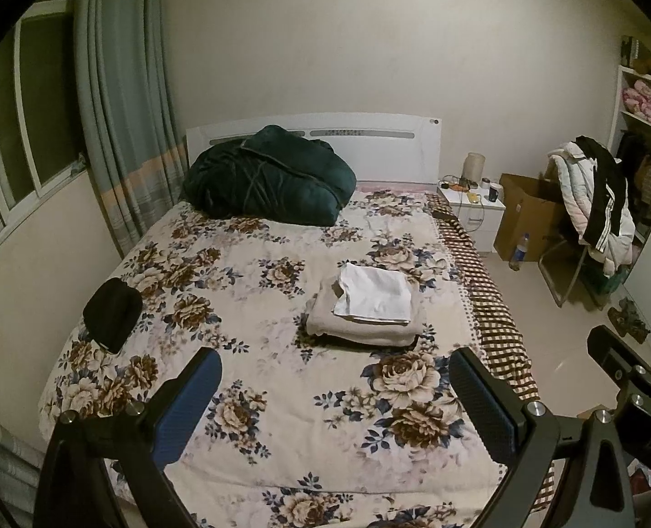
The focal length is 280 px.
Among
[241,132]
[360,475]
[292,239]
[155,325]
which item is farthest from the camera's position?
[241,132]

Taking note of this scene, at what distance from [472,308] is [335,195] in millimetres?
853

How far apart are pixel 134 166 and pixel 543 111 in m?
2.766

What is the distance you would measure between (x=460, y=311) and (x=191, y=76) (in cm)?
207.6

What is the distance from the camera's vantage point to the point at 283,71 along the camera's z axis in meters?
1.436

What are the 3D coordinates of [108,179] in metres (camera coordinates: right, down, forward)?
(-1.176, -0.461, 1.135)

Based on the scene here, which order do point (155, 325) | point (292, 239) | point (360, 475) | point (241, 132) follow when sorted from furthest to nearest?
point (241, 132) → point (292, 239) → point (155, 325) → point (360, 475)

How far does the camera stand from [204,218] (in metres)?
1.406

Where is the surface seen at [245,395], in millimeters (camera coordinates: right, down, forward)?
(-210, 340, 652)

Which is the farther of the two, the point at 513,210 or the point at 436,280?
the point at 513,210

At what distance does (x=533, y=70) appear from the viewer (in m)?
1.174

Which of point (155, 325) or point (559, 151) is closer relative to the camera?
point (155, 325)

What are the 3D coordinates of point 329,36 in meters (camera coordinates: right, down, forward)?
(0.011, -1.368, 1.272)

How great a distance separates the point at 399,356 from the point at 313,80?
159.7 cm

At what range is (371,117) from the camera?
61.30 inches

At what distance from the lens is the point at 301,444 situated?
1.808 ft

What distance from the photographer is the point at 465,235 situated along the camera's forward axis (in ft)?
4.061

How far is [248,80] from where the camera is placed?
1.478 meters

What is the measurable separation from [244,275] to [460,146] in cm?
161.4

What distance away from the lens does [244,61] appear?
4.567 feet

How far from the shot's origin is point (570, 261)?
64.17 inches

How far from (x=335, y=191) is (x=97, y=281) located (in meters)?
1.439

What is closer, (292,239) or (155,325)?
(155,325)
